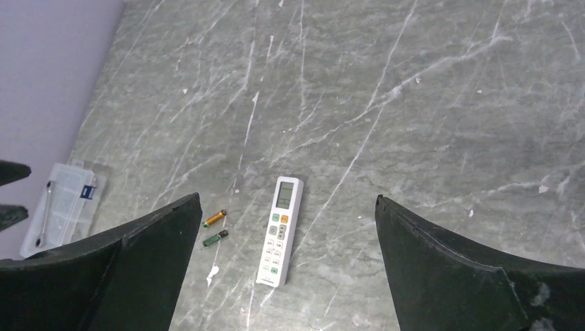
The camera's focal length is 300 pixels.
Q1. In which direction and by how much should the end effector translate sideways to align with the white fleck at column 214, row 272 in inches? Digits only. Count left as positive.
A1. +4.9

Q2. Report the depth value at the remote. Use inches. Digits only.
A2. 16.0

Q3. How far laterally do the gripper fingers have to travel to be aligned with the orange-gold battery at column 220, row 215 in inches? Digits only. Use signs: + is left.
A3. +4.6

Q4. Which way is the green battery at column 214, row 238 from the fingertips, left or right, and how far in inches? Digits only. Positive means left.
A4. +5.0

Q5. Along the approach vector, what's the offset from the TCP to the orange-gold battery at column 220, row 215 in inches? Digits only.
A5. 6.4

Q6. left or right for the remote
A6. left

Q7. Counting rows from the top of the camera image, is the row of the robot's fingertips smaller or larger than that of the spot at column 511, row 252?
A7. smaller

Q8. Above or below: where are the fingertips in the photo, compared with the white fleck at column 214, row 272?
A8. above

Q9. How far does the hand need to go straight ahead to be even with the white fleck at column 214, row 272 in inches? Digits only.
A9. 3.4

